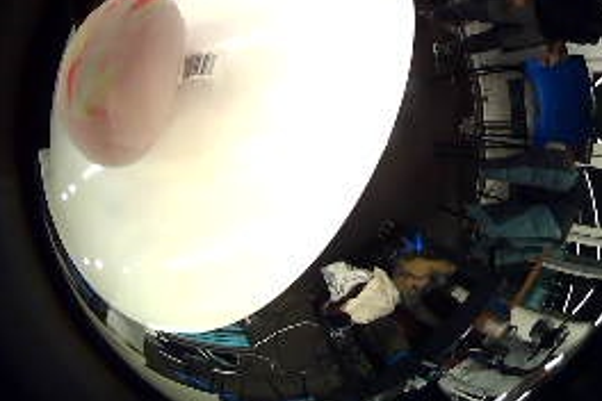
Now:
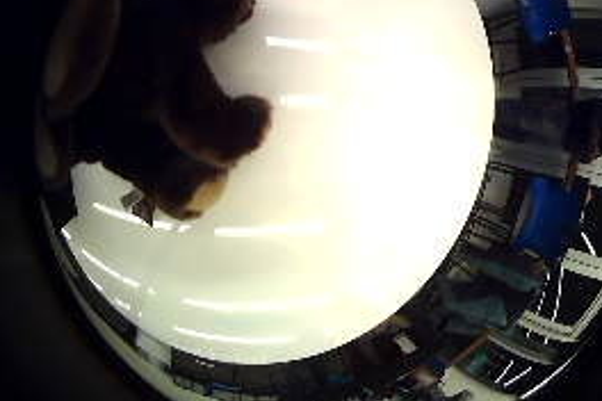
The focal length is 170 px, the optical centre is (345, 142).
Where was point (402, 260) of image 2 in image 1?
[299, 26]
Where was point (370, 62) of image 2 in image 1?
out of view
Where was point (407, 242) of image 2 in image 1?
out of view
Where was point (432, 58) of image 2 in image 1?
out of view
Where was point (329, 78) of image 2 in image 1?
out of view
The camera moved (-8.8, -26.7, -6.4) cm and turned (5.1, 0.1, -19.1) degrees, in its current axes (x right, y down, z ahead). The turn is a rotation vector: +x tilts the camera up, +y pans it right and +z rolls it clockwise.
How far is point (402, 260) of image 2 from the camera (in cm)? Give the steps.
In image 1: (299, 26)
Lens distortion: too large to triangulate
Depth by eye ≈ 20.3 cm
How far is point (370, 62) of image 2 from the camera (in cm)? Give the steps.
In image 1: out of view, so can't triangulate
Depth by eye ≈ 14.6 cm
